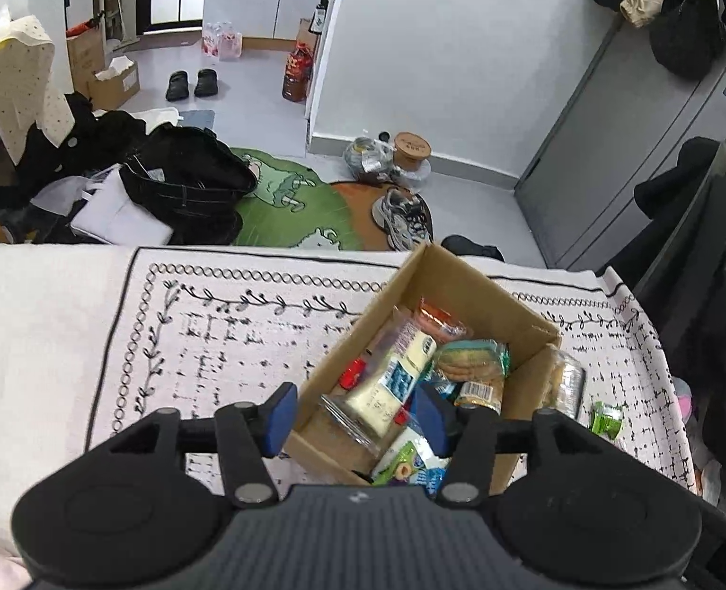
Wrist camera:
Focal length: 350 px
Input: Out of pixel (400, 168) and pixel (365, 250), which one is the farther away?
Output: pixel (400, 168)
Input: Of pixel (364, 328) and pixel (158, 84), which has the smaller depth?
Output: The closer one is pixel (364, 328).
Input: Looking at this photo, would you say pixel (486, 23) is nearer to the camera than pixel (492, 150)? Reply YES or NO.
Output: YES
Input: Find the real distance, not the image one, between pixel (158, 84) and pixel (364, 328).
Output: Around 193.8 cm.
